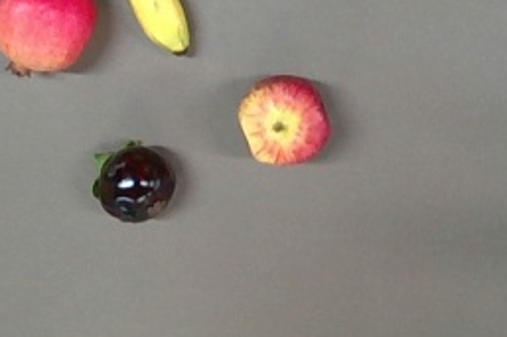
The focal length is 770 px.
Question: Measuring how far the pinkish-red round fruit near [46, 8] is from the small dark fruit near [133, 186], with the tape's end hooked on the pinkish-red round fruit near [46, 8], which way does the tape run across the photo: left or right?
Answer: Right

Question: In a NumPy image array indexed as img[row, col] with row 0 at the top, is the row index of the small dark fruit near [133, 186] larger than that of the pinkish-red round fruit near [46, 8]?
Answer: Yes

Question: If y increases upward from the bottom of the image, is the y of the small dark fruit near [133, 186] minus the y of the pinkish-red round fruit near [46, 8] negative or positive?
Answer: Negative

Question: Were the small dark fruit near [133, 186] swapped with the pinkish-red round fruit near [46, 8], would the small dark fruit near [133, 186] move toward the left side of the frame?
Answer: Yes

